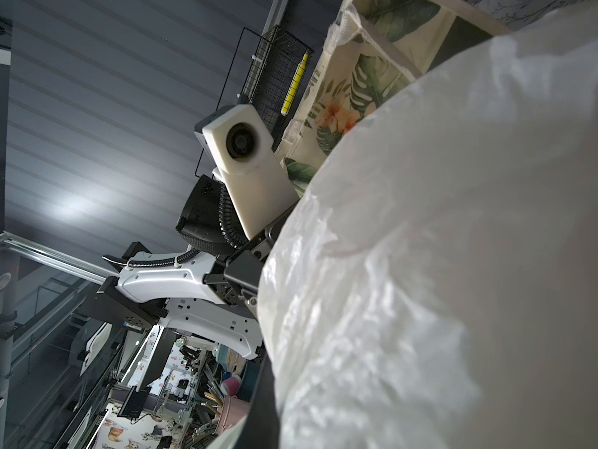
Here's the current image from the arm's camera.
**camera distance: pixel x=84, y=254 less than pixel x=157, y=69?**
no

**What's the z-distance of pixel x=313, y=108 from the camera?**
0.260 m

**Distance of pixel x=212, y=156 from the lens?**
0.154 m

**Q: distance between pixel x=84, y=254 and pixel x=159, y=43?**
0.629 m

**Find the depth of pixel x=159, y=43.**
0.581 m

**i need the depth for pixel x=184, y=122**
0.647 m

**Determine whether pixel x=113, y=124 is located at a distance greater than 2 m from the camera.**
no

